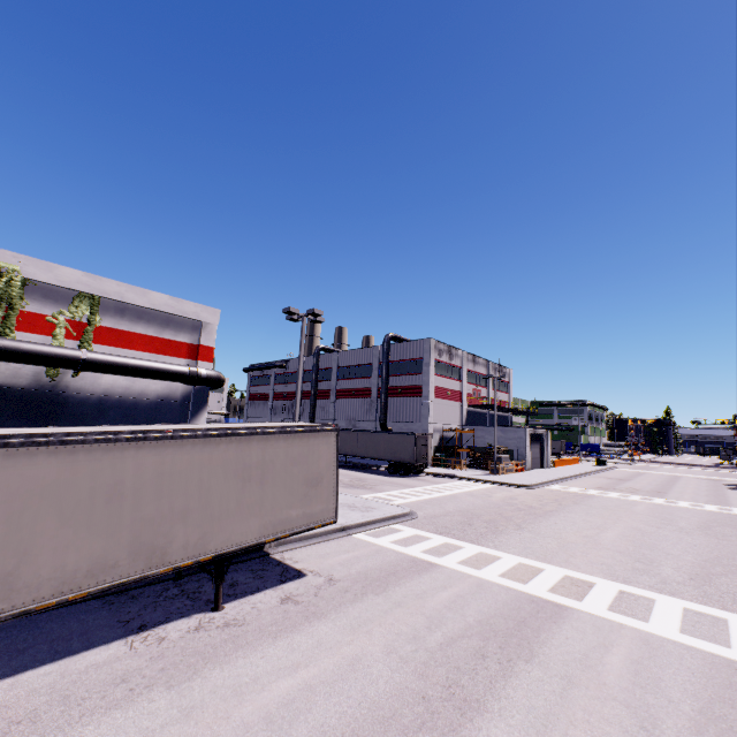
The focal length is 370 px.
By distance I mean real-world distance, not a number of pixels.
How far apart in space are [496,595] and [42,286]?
22506mm

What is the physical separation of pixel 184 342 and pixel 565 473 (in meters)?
40.6

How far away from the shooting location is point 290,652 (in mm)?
6879

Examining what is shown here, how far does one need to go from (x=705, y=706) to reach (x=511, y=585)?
4.71m

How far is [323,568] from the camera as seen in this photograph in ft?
36.2

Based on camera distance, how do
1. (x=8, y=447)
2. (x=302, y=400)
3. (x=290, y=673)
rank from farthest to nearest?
(x=302, y=400) > (x=290, y=673) > (x=8, y=447)

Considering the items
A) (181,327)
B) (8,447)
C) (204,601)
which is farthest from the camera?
(181,327)

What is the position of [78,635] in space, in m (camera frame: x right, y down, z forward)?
(-5.57, 5.13, 7.09)

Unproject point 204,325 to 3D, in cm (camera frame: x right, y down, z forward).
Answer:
(-1011, -266, 2270)

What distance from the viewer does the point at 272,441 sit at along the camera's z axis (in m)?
9.37

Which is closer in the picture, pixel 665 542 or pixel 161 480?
pixel 161 480

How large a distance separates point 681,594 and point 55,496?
15.3 metres

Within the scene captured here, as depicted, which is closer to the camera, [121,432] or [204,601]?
[121,432]

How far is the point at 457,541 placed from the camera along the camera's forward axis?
1440cm

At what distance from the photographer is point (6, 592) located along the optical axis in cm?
570

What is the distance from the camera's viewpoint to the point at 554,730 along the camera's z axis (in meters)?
5.35

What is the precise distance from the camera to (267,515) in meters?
9.12

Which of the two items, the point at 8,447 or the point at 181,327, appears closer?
the point at 8,447

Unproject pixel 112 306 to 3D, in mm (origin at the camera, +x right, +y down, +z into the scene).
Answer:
(-13461, -3237, 19359)

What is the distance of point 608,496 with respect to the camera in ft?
91.1

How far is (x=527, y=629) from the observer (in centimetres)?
812

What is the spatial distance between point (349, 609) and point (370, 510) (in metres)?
9.37

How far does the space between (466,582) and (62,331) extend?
20.5 metres
